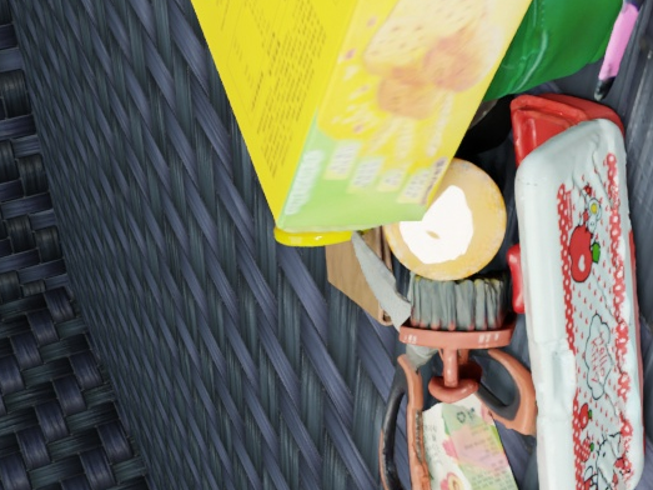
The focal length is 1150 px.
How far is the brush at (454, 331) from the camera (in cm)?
63.4
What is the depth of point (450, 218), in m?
0.57
